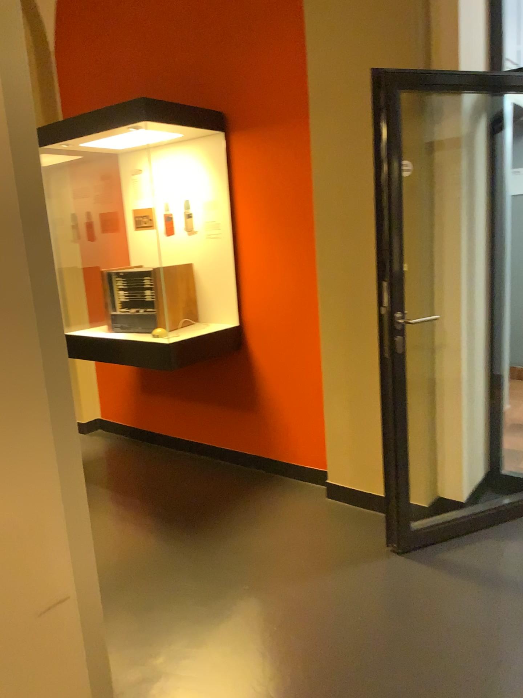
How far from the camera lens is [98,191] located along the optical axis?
4047 millimetres

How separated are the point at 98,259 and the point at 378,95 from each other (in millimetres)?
2520

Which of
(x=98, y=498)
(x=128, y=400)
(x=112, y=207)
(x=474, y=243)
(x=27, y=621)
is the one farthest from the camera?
(x=128, y=400)

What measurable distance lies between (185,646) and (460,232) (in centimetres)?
205

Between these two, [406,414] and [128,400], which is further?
[128,400]

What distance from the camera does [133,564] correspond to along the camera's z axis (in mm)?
2578

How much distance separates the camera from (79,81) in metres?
3.88

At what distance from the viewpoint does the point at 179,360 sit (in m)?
3.13

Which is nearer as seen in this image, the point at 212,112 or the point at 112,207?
the point at 212,112

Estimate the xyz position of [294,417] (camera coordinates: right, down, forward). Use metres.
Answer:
(0.20, 0.44, 3.34)

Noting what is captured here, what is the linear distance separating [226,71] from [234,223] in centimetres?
82

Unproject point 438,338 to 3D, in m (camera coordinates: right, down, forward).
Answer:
(0.84, -0.02, 2.72)

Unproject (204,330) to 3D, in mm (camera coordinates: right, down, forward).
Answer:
(-311, -63, 3209)

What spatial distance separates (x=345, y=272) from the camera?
2.82m

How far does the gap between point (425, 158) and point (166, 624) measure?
7.19 feet

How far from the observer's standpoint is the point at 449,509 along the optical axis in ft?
8.92

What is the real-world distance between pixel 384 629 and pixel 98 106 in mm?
3455

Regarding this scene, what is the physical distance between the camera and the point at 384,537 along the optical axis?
263cm

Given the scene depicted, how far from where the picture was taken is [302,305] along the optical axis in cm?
315

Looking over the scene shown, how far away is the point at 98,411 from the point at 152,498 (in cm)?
157

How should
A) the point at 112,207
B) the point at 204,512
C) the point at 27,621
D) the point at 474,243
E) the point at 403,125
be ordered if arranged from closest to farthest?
the point at 27,621
the point at 403,125
the point at 474,243
the point at 204,512
the point at 112,207

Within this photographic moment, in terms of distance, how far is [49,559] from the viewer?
102 cm

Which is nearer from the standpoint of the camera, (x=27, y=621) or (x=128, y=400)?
(x=27, y=621)
